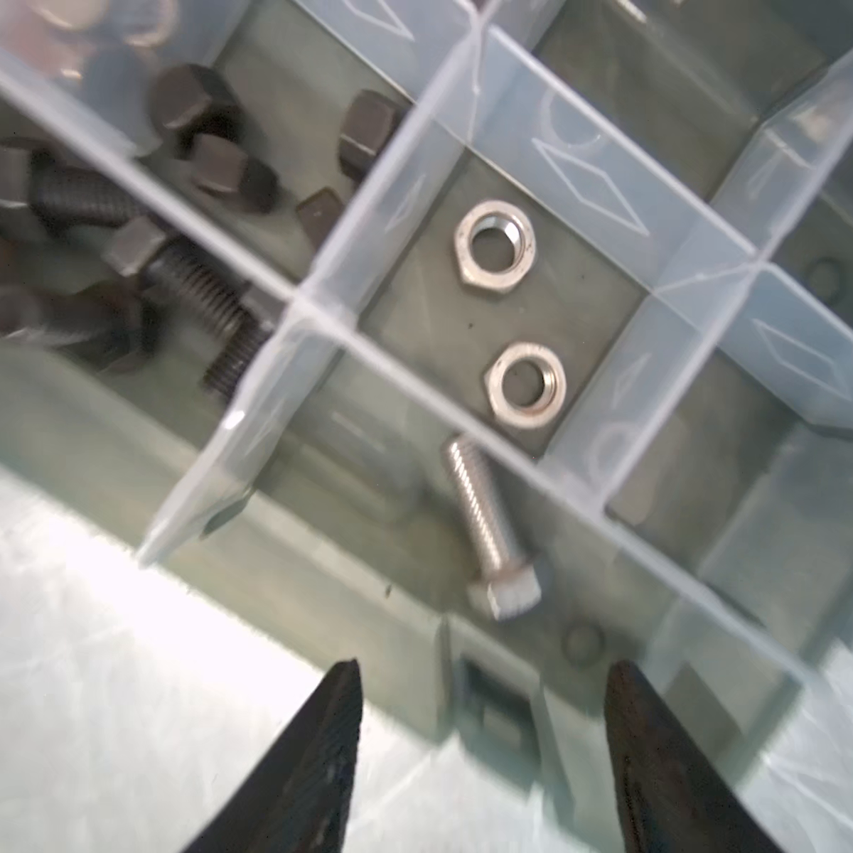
From the camera's viewpoint, on which side of the translucent divider at 790,342 is the silver screw at 505,593 located: left or right?
Answer:
left
Which side edge of the image does the silver screw at 505,593 manage to be nearer to than the translucent divider at 790,342, left or right?
Answer:
left
